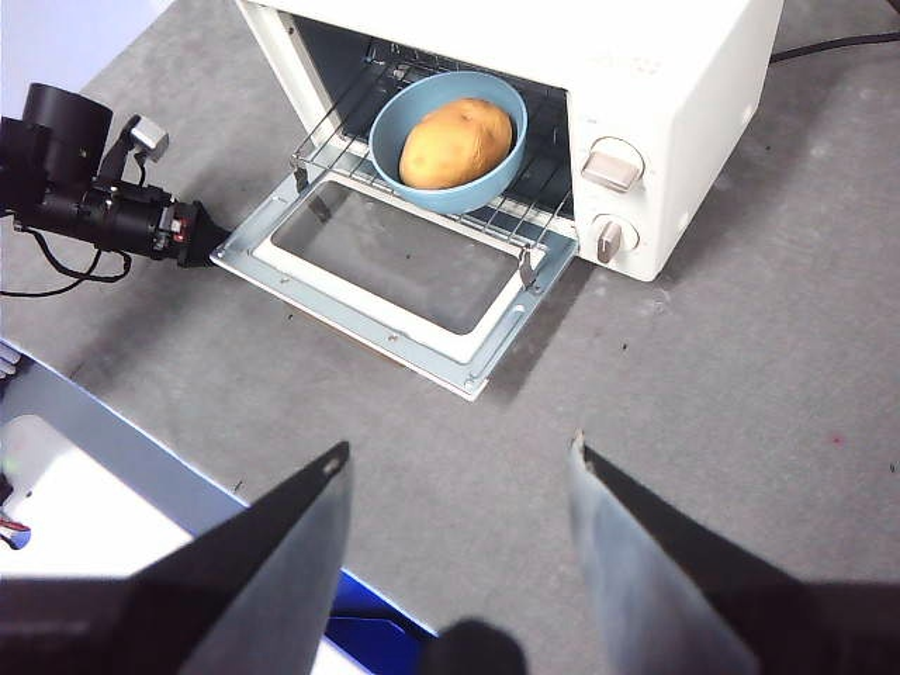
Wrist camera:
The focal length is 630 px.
### Locate the smooth tan potato in 3D relative to the camera. Output x, y, z in inches, where the axes are x right, y down, z forward.
(0.1, -5.6, 18.0)

